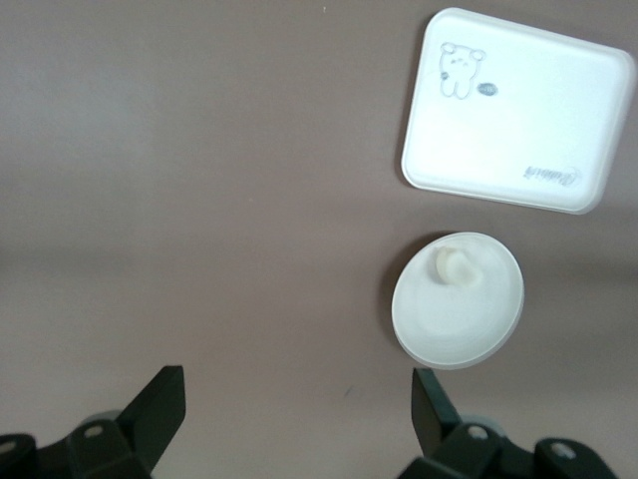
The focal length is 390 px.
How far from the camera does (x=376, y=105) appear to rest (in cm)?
48.2

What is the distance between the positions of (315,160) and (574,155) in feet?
1.21

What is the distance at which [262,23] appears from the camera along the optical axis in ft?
1.45

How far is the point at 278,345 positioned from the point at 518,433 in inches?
17.12

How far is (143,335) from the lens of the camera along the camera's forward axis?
496mm

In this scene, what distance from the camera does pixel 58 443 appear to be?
0.11 meters

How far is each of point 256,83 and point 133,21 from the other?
5.73 inches

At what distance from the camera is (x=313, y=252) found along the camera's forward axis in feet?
1.67

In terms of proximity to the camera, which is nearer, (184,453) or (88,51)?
(88,51)

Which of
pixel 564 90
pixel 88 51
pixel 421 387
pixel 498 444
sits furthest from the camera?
pixel 564 90

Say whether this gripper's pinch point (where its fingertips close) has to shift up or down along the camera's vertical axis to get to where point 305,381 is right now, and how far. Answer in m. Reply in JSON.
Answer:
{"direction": "down", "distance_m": 0.133}

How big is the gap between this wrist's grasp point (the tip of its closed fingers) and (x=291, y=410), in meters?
0.43

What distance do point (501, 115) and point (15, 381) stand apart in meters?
0.71

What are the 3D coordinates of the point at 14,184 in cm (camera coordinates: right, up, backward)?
(-35.0, 6.8, -43.6)

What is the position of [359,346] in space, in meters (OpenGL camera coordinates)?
(0.053, -0.147, -0.551)

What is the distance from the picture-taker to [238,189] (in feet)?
1.57

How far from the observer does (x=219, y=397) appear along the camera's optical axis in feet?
1.74

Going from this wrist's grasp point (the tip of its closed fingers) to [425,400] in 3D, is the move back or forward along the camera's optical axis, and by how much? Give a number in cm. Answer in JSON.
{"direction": "back", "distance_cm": 3.6}

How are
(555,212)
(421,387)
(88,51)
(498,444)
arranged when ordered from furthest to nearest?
(555,212), (88,51), (421,387), (498,444)

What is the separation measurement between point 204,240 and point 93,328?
0.18 m

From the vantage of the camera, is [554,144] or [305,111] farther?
[554,144]

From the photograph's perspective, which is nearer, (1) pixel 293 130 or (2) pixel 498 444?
(2) pixel 498 444

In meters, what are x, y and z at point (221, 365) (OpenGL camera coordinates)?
(-0.136, -0.165, -0.522)

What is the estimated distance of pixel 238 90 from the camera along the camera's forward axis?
0.45 metres

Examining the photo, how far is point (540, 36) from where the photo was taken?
0.49 m

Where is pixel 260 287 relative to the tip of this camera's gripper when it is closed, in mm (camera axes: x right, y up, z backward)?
(-70, 4, -344)

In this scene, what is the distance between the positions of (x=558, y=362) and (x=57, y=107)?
781 mm
